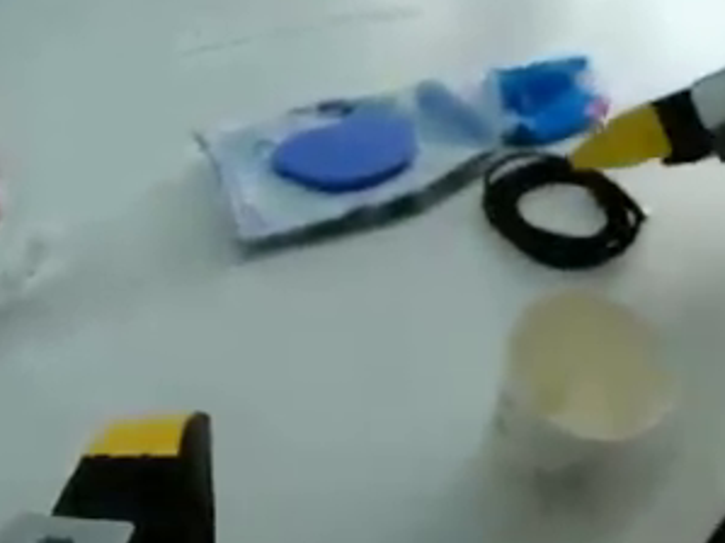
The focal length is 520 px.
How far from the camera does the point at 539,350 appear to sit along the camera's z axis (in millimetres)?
194

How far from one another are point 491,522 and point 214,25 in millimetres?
534

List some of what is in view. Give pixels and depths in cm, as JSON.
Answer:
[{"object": "pale paper cup", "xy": [580, 376], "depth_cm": 19.8}]

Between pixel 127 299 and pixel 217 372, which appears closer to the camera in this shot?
pixel 217 372

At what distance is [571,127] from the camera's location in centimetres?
40.9

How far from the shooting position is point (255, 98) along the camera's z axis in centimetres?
42.1

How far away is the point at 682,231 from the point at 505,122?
0.546 ft

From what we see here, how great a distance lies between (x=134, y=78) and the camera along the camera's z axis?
0.435 metres

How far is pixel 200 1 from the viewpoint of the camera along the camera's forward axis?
0.560 m

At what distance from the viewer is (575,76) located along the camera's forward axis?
428 mm

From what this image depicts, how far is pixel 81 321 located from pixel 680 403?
346 mm

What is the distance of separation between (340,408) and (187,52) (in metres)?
0.397

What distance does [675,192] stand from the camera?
369 mm

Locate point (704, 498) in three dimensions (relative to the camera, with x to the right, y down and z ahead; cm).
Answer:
(16.6, 12.8, 20.7)

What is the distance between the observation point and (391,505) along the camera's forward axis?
0.714ft

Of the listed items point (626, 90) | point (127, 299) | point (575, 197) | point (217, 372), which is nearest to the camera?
point (217, 372)

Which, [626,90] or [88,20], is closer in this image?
[626,90]

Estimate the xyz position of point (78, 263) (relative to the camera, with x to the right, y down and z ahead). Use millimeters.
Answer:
(-186, 1, 296)
